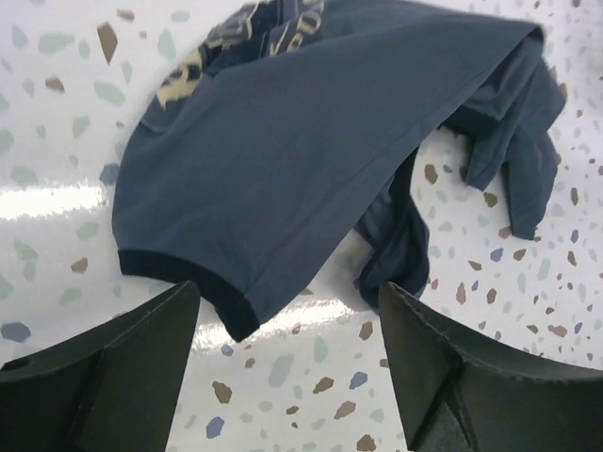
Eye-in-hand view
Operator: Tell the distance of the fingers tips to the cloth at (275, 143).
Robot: 130 millimetres
